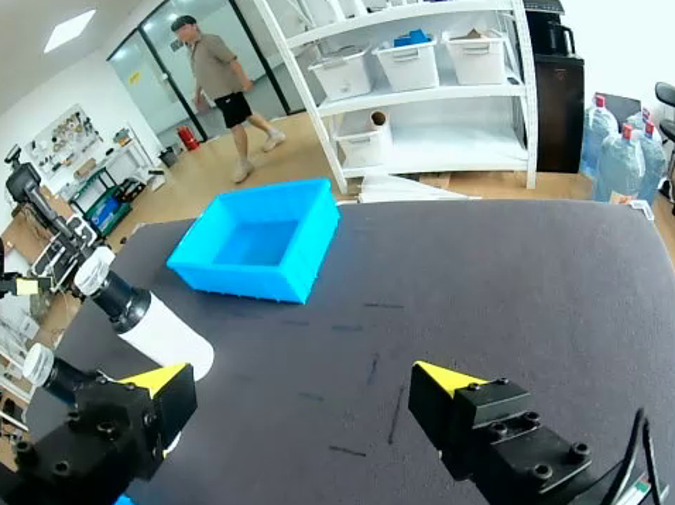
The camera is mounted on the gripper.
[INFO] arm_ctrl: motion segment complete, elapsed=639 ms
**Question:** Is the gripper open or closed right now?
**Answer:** Open

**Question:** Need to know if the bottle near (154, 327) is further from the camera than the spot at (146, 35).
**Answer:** No

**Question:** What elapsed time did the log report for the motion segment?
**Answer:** 639 ms

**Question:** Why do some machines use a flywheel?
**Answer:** A flywheel stores rotational energy and smooths out changes in speed.

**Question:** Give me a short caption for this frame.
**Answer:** Robot gripper over a dark table in a workshop

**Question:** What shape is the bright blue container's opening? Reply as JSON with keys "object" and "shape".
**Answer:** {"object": "bright blue container", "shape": "rectangular"}

